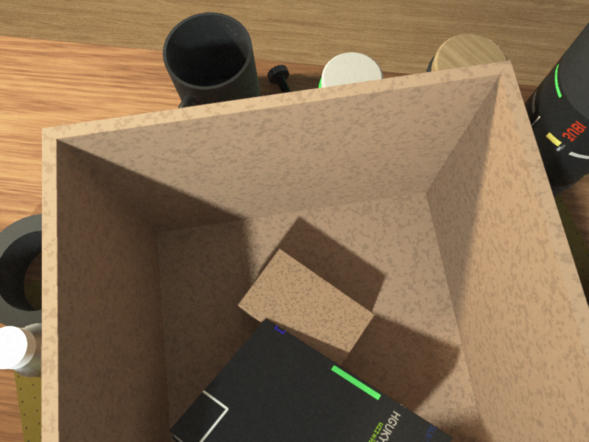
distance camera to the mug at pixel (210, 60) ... 539 mm
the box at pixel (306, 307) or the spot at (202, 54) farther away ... The spot at (202, 54)
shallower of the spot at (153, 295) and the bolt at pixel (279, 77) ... The spot at (153, 295)
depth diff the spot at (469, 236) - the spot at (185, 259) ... -96 mm
